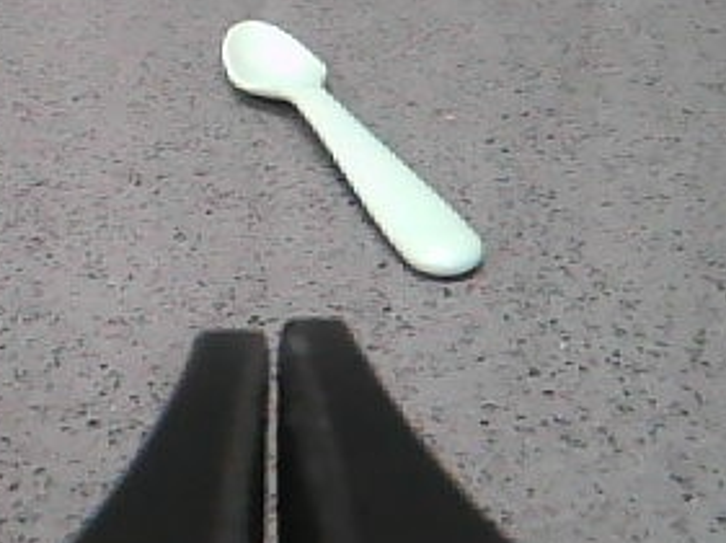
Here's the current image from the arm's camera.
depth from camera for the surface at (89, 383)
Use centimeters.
29.9

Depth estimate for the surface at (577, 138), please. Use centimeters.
40.4

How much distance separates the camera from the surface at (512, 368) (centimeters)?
30.7

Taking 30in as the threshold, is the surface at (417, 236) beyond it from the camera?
No.

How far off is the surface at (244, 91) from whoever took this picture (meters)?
0.427

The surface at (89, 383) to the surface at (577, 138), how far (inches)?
7.1

